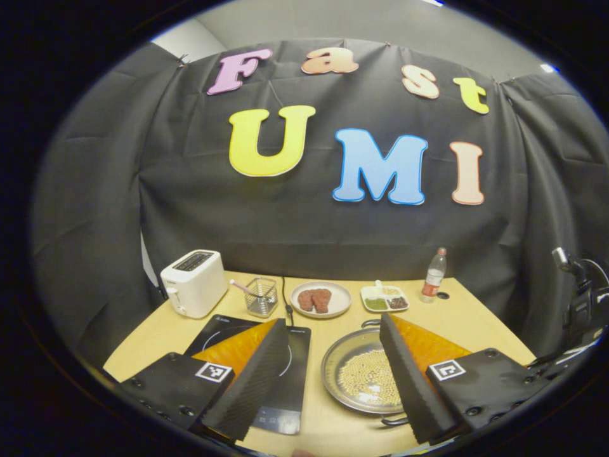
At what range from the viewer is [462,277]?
735 millimetres

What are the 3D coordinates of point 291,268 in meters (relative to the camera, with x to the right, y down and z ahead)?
(-0.058, 0.193, 0.845)

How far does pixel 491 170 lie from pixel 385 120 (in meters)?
0.563

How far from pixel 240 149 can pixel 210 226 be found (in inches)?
15.18

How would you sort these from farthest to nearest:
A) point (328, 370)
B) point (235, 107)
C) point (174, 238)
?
1. point (174, 238)
2. point (235, 107)
3. point (328, 370)

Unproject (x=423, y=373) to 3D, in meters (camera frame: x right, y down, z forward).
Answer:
(0.052, 0.077, 0.058)

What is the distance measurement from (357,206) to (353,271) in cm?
30.9

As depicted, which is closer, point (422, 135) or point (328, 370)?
point (328, 370)

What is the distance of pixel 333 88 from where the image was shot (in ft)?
2.050

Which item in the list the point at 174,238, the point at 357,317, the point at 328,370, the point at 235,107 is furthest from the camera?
the point at 174,238

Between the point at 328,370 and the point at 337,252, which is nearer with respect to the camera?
the point at 328,370

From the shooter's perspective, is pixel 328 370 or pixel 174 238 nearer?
pixel 328 370

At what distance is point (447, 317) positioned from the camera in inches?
19.07

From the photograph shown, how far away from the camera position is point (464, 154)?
0.599 meters

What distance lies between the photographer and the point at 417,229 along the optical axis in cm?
71.8

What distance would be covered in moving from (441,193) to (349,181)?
38.6 centimetres

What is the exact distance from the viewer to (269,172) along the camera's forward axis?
73.8 centimetres

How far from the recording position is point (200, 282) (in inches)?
21.83

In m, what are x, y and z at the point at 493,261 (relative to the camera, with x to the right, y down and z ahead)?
(0.960, 0.191, 0.683)

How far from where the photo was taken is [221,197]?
0.779m

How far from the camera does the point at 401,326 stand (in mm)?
114

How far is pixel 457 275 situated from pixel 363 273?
477mm

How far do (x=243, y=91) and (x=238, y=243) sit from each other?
75.9 centimetres
